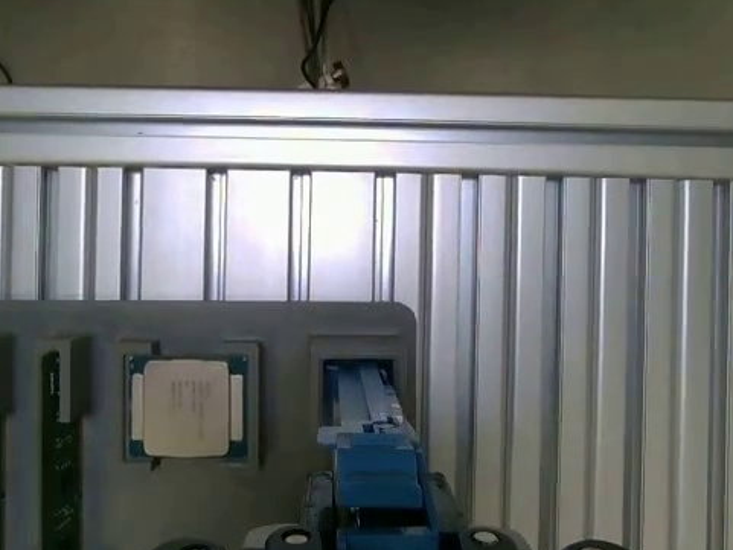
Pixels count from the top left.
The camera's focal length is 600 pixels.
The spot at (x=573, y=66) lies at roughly 114.8 centimeters from the camera.
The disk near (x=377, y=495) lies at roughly 12.7 centimeters from the camera.
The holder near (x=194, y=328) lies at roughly 26.8 centimeters from the camera.
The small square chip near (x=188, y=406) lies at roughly 25.5 centimeters from the camera.
